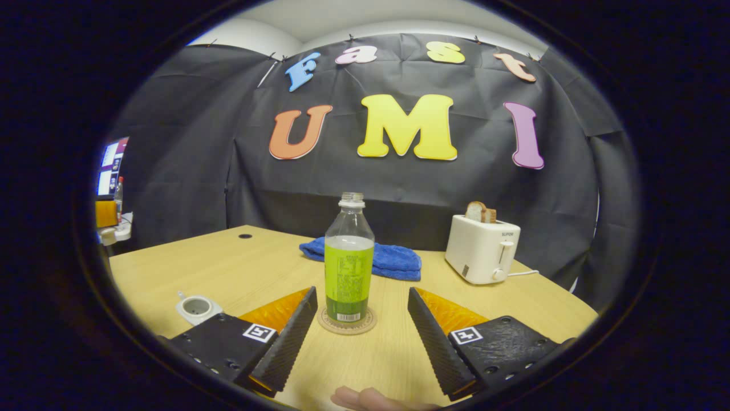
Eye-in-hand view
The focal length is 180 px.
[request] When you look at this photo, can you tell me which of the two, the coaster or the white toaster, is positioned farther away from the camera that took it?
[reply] white toaster
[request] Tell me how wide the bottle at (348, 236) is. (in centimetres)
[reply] 5.5
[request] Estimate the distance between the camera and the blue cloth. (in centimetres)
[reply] 41.9
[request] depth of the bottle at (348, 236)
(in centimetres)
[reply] 19.6
